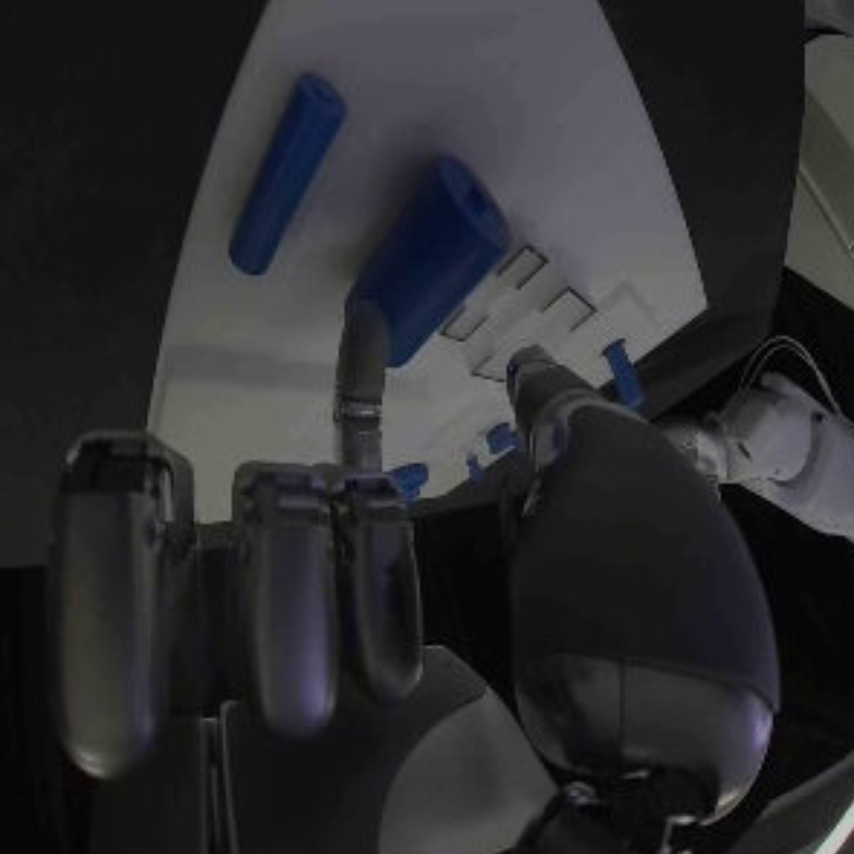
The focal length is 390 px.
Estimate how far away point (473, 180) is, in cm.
11.4
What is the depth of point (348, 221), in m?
0.129
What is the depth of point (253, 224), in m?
0.100
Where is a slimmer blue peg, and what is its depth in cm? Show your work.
Location: (288, 172)
Edges: (238, 264), (329, 82)
Span in the image = √((329 − 238)² + (264 − 82)²) = 203 px
True span ≈ 5.0 cm
Distance = focal length × true span ÷ span in the image = 390 × 5.0 ÷ 203 = 9.6 cm
